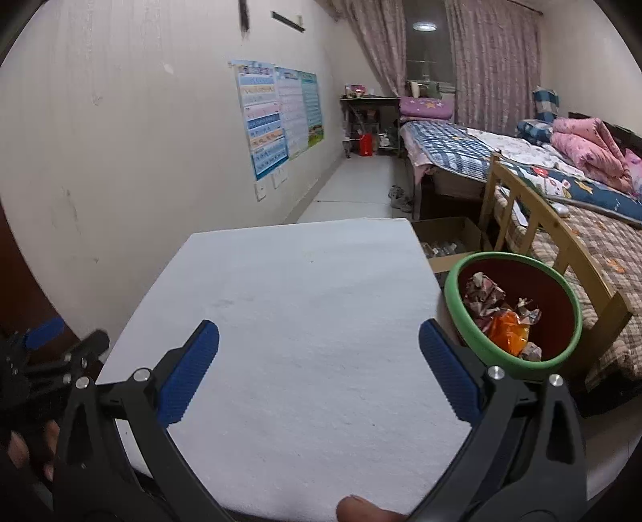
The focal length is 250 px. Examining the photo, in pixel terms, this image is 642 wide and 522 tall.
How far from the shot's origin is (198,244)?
54.3cm

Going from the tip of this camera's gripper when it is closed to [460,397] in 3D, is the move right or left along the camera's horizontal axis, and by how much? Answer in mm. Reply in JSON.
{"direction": "right", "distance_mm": 48}

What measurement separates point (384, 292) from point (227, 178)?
783mm

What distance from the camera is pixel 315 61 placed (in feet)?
5.296

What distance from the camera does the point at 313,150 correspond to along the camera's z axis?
176.1 cm

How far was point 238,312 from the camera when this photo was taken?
0.355m

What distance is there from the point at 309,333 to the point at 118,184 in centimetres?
58.6

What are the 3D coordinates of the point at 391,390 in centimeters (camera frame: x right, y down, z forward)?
(7.8, 15.1, 23.2)

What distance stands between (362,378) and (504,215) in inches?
27.99

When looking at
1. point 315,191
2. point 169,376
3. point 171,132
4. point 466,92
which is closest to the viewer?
point 169,376

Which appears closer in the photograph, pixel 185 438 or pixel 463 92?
pixel 185 438

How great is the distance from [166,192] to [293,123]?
1042 millimetres

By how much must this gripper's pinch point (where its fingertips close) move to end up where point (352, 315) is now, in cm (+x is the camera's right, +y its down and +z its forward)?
(4.5, 5.0, 19.9)

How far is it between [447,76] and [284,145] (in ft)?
8.034

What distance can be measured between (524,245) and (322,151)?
174.5 centimetres

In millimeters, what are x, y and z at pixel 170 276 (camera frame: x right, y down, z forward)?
(-310, 49, 450)

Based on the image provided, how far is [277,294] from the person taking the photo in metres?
0.380

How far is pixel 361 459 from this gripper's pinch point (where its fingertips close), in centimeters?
17.1

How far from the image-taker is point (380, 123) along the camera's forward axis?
267.1cm

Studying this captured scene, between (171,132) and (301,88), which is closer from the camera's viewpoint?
(171,132)

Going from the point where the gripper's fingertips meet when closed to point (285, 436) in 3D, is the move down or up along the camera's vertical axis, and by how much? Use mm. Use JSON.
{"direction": "down", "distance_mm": 151}

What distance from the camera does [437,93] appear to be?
7.353 feet

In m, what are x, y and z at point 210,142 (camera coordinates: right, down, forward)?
(-0.390, -0.397, 0.768)

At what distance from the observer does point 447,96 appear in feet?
7.360

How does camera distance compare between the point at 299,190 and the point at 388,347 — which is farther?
the point at 299,190

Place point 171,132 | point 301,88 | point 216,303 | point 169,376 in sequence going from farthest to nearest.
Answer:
point 301,88
point 171,132
point 216,303
point 169,376

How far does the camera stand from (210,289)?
404mm
